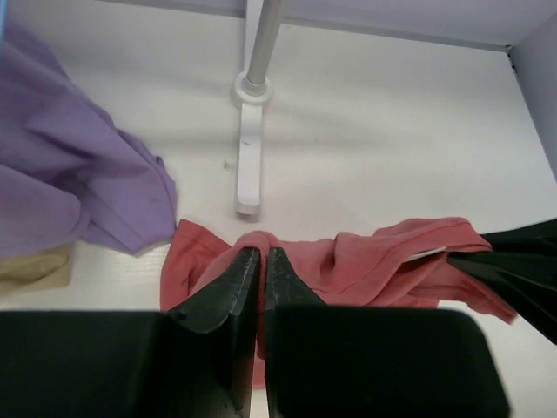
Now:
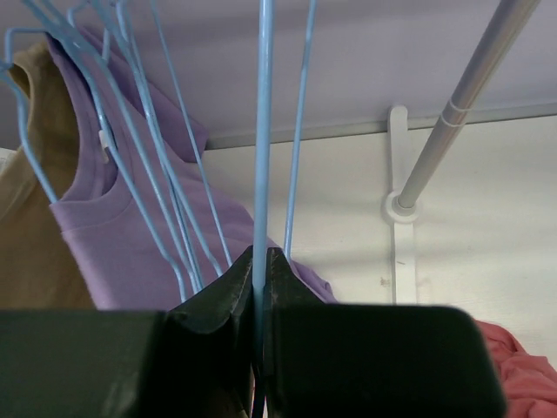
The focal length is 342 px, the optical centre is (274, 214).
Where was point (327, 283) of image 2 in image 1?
[159, 158]
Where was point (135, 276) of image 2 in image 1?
out of view
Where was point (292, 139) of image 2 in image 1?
[133, 3]
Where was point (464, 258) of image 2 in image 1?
[310, 149]
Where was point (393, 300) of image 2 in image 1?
[235, 185]
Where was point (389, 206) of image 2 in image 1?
[238, 85]
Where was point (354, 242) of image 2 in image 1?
[197, 122]
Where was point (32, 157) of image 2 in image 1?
out of view
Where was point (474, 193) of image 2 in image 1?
[324, 91]
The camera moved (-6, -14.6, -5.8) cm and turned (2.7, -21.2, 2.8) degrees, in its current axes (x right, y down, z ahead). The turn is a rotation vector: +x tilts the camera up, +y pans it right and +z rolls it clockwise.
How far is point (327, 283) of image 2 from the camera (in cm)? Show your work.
Match in image 1: (159, 158)
Lens distortion: small
Without the rotation = (159, 158) rotated by (-2.7, 21.2, -2.8) degrees = (288, 179)
Disparity in y = 179 - 283 = -104 px
Pixels from centre = 179 - 214 = -35 px
Depth = (focal length · move down - pixels from centre · move ahead) / disparity = (342 · (-14.6) - (-35) · (-5.8)) / (-104) = (-4993.2 - 203) / (-104) = -5196.2 / (-104) = 50.0 cm
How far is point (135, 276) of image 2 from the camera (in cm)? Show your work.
Match in image 1: out of view, so can't triangulate
Estimated depth ≈ 23.2 cm
